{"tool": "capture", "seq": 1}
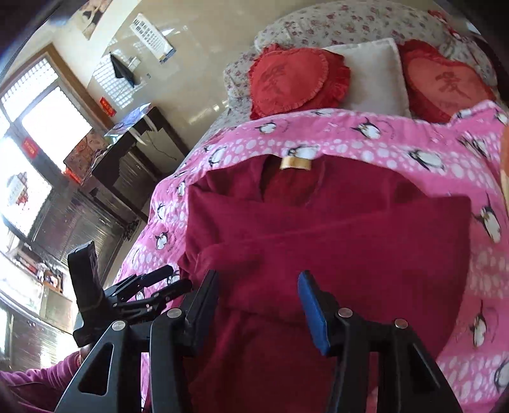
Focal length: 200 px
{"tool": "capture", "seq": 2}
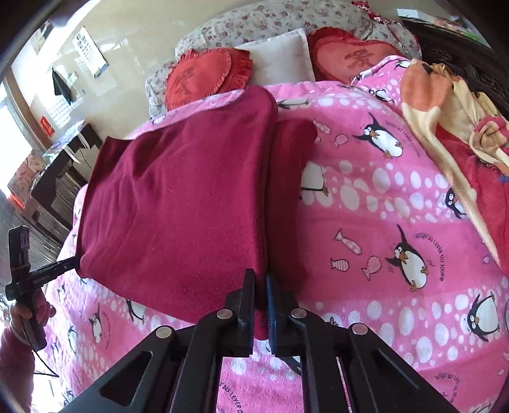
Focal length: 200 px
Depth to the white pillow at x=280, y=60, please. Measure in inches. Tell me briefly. About 19.0 inches from the camera.
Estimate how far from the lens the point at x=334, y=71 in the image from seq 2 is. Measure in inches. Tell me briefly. Roughly 19.1 inches.
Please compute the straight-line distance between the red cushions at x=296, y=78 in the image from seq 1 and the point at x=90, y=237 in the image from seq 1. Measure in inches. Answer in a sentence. It comes to 95.7 inches.
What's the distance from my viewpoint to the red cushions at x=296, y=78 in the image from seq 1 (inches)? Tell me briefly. Approximately 19.0 inches.
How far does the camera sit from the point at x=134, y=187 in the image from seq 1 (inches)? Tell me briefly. Around 83.5 inches.
